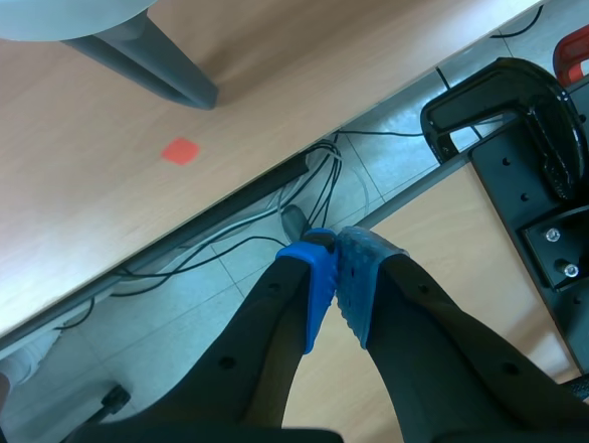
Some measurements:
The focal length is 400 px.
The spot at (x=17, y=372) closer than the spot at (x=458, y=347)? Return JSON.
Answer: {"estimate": false}
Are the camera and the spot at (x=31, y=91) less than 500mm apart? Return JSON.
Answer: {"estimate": true}
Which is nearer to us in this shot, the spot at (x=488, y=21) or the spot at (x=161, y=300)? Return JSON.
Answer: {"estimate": "spot at (x=488, y=21)"}
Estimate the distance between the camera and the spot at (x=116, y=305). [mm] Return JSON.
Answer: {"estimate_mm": 1067}
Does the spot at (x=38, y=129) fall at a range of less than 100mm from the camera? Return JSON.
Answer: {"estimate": false}
